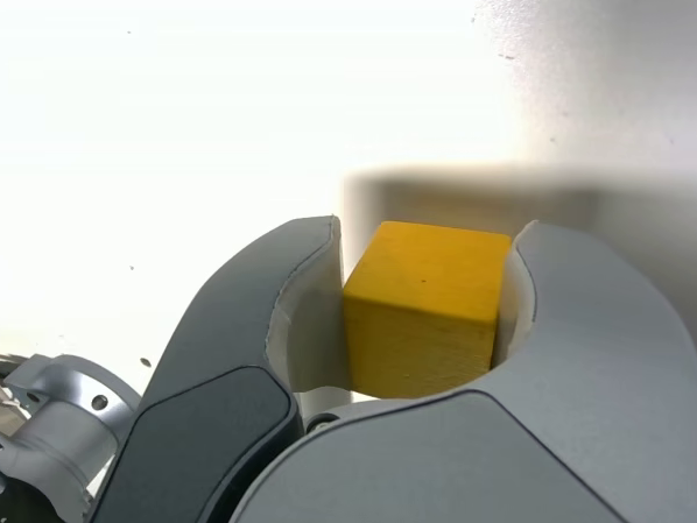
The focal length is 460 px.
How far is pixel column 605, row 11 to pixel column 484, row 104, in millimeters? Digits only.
36
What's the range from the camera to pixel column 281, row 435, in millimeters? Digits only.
65
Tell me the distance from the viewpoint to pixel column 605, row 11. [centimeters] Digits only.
11.2
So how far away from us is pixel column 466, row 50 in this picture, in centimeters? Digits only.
12.8
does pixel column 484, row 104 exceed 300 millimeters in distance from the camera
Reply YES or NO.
NO
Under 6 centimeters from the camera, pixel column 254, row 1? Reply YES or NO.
NO
